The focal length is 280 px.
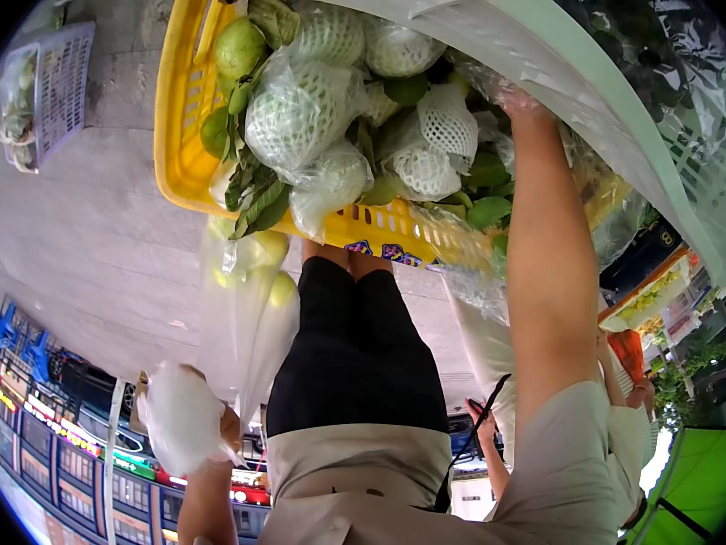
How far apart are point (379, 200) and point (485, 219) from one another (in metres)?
0.18

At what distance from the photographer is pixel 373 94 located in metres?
0.30

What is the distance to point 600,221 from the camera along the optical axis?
1.032 feet

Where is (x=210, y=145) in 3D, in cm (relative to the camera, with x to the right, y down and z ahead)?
(-19.6, -16.1, 29.3)

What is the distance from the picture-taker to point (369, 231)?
1.219 ft

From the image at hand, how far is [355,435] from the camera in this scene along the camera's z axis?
1.277 ft

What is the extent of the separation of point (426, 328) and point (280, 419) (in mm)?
1327

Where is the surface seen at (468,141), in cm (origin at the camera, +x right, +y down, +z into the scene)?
(13.4, -16.9, 31.4)

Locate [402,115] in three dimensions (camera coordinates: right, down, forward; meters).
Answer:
(0.052, -0.216, 0.338)

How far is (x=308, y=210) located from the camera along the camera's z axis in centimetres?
30.1

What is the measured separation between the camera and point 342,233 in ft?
1.15

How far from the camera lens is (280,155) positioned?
224 millimetres

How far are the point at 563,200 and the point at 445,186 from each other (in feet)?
0.49

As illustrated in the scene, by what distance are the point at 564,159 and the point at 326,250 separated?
49.6 centimetres

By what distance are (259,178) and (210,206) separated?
0.259 ft

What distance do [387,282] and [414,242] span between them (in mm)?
287

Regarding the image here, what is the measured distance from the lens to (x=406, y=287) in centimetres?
138.9

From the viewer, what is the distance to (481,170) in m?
0.40
